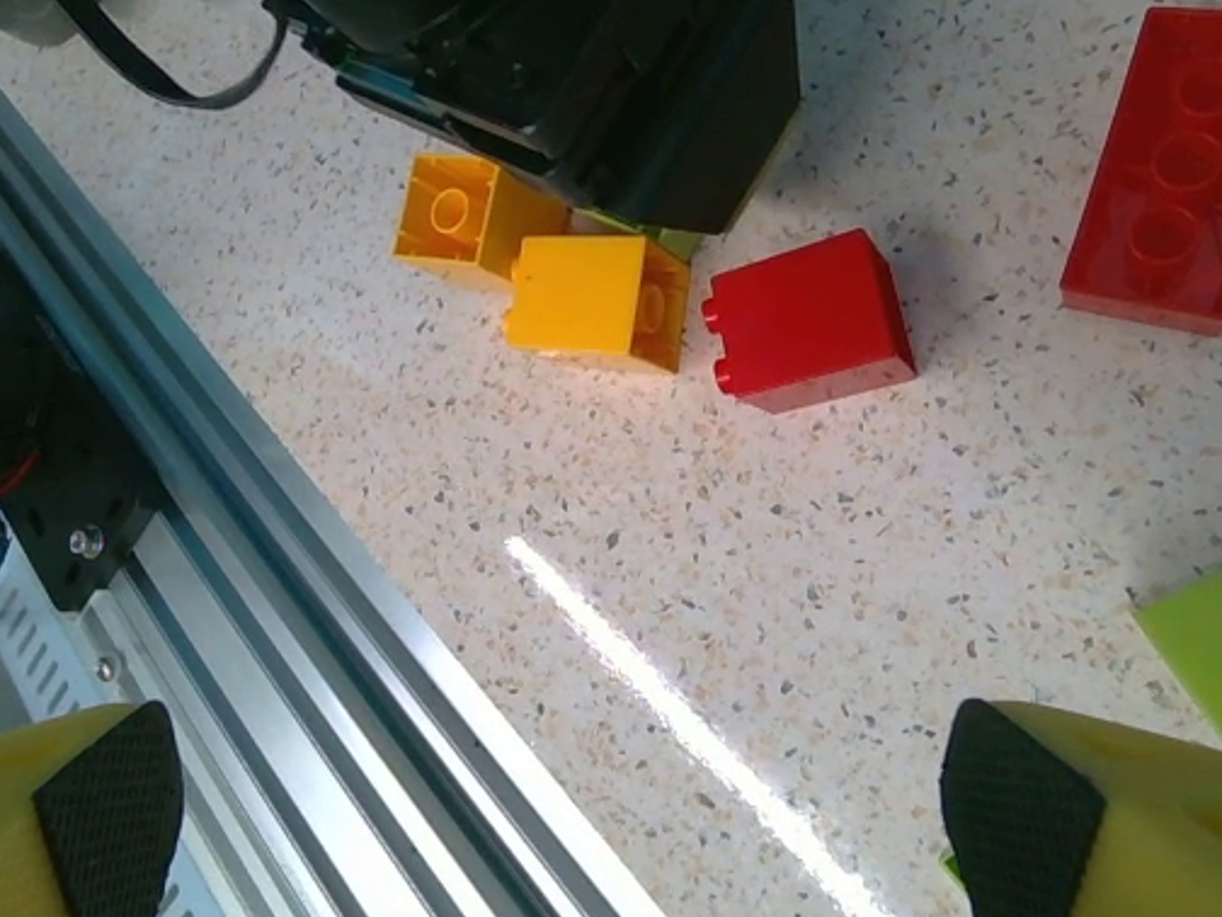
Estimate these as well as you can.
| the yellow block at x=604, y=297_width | 1.3 in |
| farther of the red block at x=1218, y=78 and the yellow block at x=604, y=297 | the yellow block |
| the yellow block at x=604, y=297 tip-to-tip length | 1.9 in |
